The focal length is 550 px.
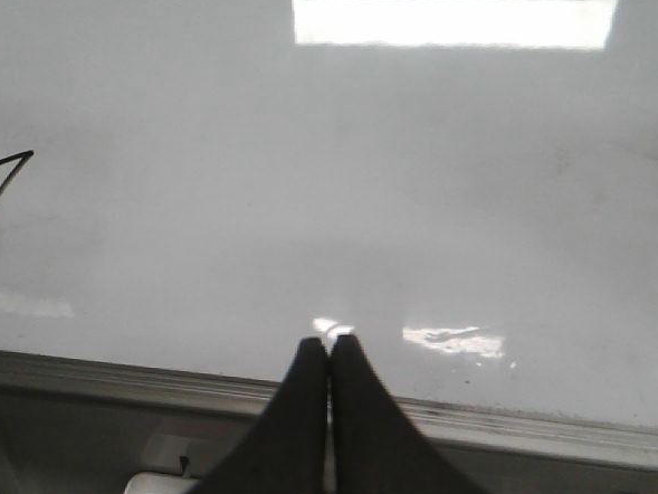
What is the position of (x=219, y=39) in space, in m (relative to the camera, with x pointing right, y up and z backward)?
(-0.061, 0.116, -0.303)

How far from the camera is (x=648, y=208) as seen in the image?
10.74 inches

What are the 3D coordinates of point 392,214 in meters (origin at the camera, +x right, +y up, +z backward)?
(0.033, 0.017, -0.285)

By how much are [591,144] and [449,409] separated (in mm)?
151

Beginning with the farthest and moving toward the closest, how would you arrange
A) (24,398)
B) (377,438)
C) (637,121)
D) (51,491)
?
(51,491) > (24,398) > (637,121) > (377,438)

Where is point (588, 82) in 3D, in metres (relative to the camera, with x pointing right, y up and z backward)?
(0.133, 0.085, -0.281)

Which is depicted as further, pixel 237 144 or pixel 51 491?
pixel 51 491

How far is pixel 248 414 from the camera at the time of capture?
0.278 metres

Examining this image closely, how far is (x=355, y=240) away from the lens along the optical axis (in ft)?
0.938

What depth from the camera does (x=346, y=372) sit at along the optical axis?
94mm

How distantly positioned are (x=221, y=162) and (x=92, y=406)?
0.473 feet

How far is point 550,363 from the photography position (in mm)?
271

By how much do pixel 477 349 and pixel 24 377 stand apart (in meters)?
0.235

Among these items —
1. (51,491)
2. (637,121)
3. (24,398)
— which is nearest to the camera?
(637,121)

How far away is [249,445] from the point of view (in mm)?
75

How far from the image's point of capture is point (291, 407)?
0.084m

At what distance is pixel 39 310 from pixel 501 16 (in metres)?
0.292

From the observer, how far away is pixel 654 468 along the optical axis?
10.23 inches

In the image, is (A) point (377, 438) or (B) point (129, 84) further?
(B) point (129, 84)

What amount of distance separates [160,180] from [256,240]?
0.064 metres

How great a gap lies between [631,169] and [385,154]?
0.402 ft

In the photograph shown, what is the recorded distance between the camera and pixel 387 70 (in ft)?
0.958
